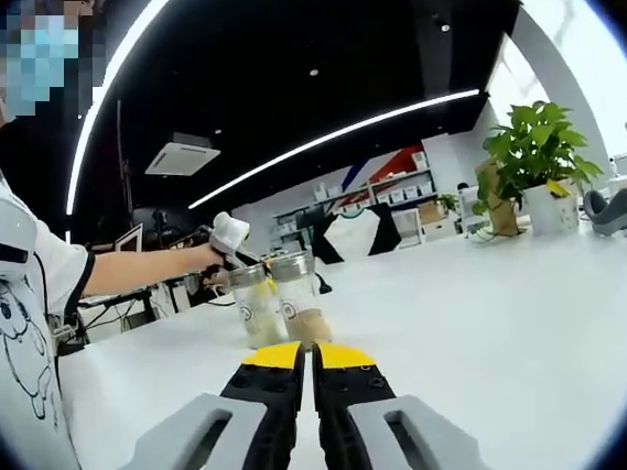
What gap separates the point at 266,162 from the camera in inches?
169.90

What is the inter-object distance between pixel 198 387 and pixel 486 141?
0.907 m

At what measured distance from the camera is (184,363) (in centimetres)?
28.1

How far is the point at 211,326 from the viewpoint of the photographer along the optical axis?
0.483m

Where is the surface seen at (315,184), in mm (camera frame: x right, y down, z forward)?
(54, -1202, 5435)

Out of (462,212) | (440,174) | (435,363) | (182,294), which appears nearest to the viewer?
(435,363)

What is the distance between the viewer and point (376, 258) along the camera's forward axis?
3.285 ft

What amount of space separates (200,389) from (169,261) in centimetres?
28.8

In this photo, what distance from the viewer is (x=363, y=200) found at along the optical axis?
5204 millimetres

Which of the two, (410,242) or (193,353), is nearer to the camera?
(193,353)

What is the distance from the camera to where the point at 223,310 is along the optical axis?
64.2cm

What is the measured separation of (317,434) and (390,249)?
1.051 meters

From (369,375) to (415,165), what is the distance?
5335 millimetres

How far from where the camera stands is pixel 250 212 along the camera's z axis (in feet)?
18.228

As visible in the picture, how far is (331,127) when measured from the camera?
394.3cm

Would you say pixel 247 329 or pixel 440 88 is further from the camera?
pixel 440 88

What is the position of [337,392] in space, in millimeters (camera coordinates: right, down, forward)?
(9, 54, 67)

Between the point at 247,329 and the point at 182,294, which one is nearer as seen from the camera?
the point at 247,329

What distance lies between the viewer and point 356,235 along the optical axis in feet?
4.032

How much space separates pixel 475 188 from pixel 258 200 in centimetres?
467.2

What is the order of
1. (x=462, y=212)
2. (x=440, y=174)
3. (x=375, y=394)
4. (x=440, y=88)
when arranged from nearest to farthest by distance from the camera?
(x=375, y=394) → (x=462, y=212) → (x=440, y=88) → (x=440, y=174)

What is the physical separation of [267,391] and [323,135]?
401.3 centimetres

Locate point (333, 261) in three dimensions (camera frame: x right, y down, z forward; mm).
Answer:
(106, 141, 1236)
